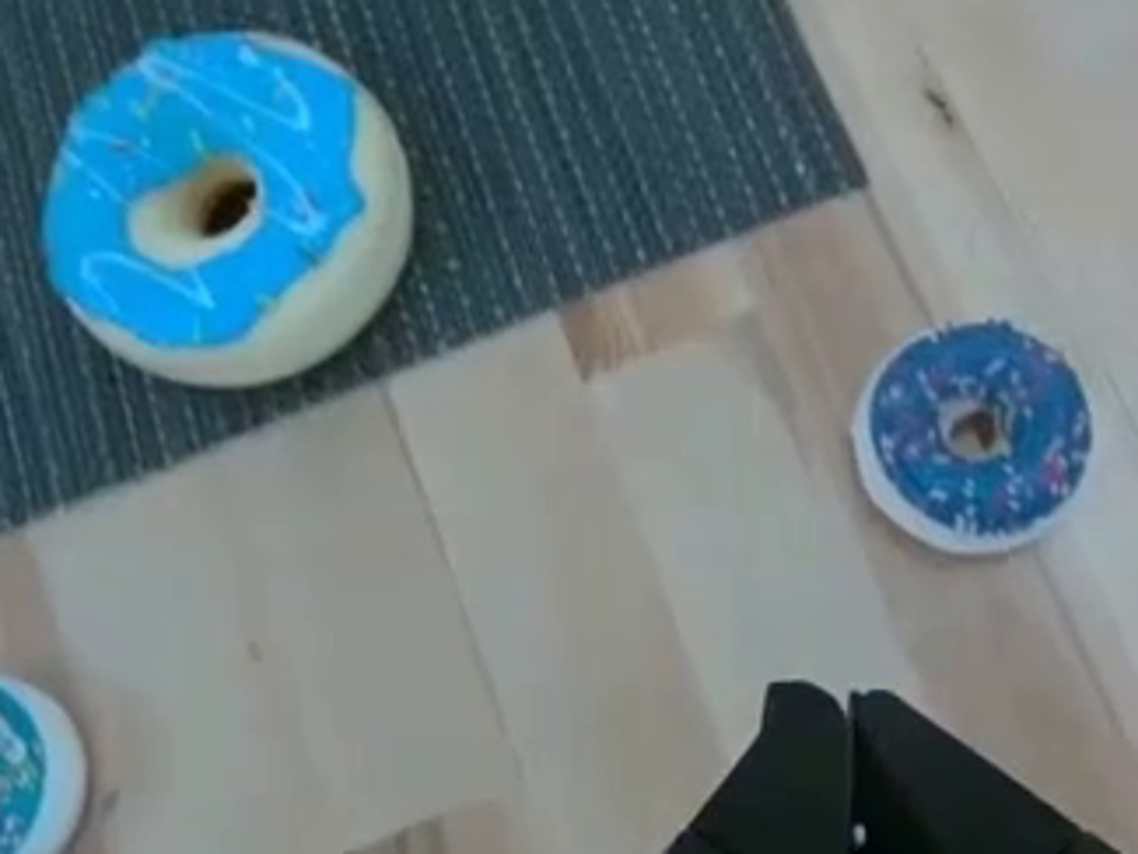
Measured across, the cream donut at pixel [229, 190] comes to 8.0 centimetres.
